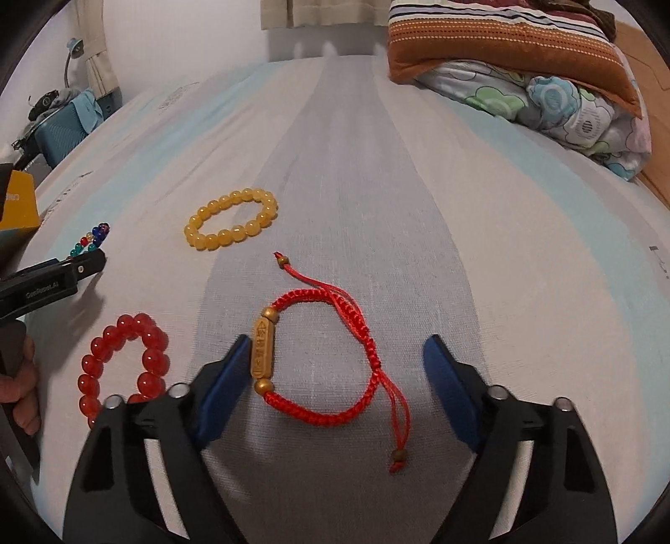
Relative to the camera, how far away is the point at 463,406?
6.9 cm

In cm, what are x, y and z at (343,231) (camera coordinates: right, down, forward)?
(0.1, -2.6, 16.0)

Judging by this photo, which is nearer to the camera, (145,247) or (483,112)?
(145,247)

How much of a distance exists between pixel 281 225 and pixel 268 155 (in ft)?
0.403

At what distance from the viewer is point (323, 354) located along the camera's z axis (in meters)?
0.109

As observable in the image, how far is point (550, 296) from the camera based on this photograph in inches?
4.95

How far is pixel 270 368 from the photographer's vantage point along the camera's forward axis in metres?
0.103

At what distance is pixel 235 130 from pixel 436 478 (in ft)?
1.391

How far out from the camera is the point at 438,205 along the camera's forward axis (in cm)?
17.9

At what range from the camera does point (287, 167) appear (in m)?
0.218

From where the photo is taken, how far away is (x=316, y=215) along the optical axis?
17.0cm

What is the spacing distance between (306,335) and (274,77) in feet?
2.518

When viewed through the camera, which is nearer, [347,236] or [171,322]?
[171,322]

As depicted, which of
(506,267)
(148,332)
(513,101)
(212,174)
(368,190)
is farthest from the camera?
(513,101)

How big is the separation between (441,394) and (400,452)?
2.9 centimetres

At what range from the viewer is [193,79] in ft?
2.271

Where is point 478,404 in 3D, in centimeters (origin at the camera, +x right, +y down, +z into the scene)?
(4.2, 4.1, 6.4)
